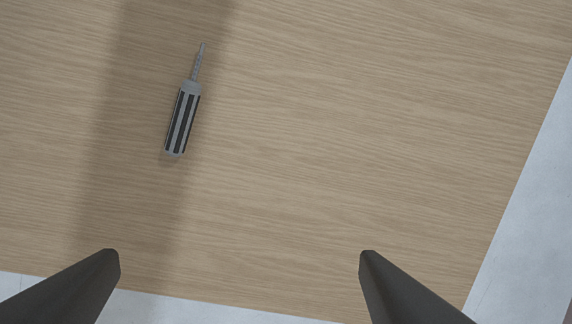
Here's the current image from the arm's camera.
Work out how far the surface at 251,196 is from the camera's viewpoint. Report lengths in inches. A rough figure will do. Tell me briefly.
Depth: 15 inches.
Does the camera see the screwdriver @ 184,111 at a greater distance than the surface at 406,186? Yes or no?
No
Has the surface at 146,209 got more than 30 inches of space between it and the camera? Yes or no?
No
How much is the distance from the surface at 406,186 to the screwdriver @ 184,111? Report lengths in inches. A rough figure will do. Tell me briefly.
~9 inches
